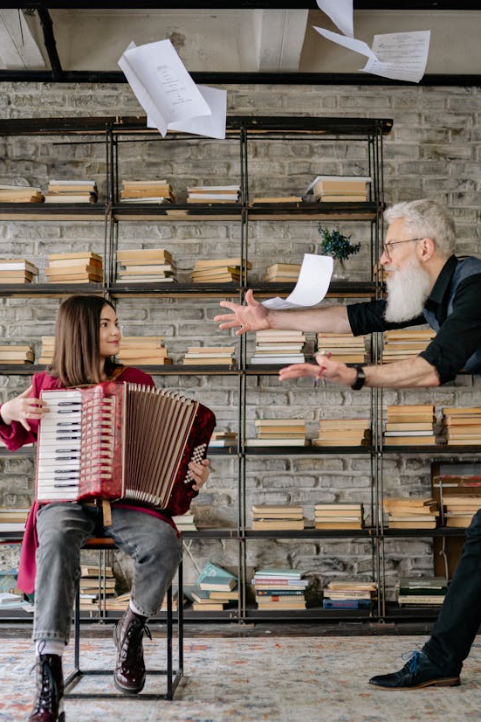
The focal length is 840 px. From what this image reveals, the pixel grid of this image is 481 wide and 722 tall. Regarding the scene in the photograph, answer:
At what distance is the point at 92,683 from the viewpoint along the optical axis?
283cm

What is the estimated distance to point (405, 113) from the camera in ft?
15.6

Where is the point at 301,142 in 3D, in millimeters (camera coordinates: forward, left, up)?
(4726, -344, 1224)

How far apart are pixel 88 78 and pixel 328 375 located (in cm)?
313

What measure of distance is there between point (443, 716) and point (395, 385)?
3.24 ft

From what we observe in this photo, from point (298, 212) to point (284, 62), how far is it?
0.95 m

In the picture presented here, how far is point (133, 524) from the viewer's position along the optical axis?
263 cm

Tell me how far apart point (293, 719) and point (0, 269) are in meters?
2.77

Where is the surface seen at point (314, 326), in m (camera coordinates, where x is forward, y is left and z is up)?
(3.01, -0.27, 0.12)

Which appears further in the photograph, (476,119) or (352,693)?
(476,119)

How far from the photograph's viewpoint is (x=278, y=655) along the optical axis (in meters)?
3.27

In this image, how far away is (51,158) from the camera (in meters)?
4.72

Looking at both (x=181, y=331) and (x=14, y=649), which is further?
(x=181, y=331)

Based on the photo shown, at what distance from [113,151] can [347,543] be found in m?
2.50

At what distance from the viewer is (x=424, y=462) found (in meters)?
4.52

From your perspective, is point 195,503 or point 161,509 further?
point 195,503

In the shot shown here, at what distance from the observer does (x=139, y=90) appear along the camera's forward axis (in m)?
3.02

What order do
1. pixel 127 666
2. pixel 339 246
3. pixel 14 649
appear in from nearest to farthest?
pixel 127 666 → pixel 14 649 → pixel 339 246

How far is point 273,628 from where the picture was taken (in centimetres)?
392

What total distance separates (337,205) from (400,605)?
2036 mm

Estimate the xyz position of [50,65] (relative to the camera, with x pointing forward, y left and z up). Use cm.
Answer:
(474, 107, 165)

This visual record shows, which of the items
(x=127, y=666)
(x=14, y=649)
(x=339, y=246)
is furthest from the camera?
(x=339, y=246)

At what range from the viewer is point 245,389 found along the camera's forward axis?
452 cm
